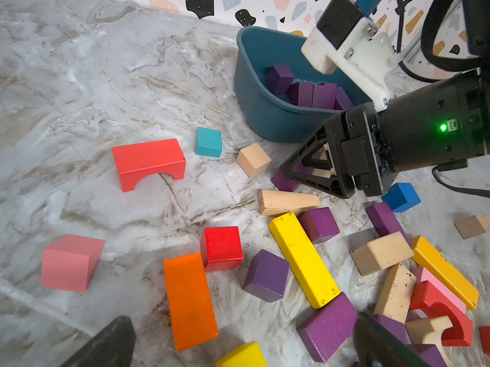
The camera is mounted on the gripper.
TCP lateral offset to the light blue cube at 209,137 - left by 4.0 cm
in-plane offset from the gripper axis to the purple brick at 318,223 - right by 7.5 cm, down by 3.5 cm
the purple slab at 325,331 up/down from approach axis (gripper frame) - down by 9.5 cm
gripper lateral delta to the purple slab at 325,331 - right by 6.9 cm
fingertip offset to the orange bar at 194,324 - left by 3.5 cm, down by 5.2 cm, forward by 3.6 cm
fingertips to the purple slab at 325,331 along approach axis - 5.9 cm
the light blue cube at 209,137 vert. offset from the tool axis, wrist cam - up by 3.2 cm
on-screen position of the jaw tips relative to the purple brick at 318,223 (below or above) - below
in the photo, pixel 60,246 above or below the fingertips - above
